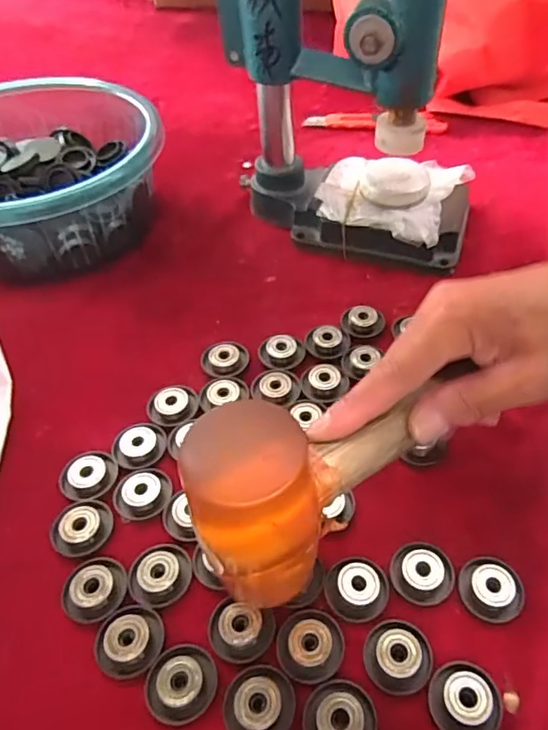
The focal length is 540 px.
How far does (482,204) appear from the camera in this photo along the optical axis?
1.693 feet

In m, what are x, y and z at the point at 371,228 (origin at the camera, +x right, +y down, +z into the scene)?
(0.082, -0.113, 0.446)

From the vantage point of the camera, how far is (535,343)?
0.781 feet

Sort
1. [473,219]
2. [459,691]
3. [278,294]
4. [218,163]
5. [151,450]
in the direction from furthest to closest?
[218,163]
[473,219]
[278,294]
[151,450]
[459,691]

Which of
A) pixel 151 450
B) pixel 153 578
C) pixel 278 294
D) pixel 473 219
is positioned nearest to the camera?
pixel 153 578

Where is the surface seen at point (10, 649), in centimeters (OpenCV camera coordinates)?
(-13.1, 14.3, 28.1)

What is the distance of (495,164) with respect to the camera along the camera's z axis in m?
0.56

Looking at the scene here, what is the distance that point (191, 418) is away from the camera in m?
0.36

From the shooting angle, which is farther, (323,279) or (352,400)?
(323,279)

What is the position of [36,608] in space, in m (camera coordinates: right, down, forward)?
(-0.125, 0.129, 0.295)

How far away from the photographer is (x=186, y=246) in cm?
50.0

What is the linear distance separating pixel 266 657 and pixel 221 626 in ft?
0.09

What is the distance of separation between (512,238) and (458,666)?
0.37m

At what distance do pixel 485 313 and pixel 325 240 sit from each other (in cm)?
25.0

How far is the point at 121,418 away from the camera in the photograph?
37.9 centimetres

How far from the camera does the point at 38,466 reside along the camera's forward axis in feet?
1.16

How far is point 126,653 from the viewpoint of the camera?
0.27 meters

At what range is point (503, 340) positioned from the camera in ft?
0.81

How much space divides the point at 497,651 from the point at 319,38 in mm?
822

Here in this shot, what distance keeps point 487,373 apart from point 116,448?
0.764 feet

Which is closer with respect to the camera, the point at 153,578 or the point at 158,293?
the point at 153,578

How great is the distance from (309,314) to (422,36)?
0.21m

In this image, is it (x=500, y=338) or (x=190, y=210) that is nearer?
(x=500, y=338)
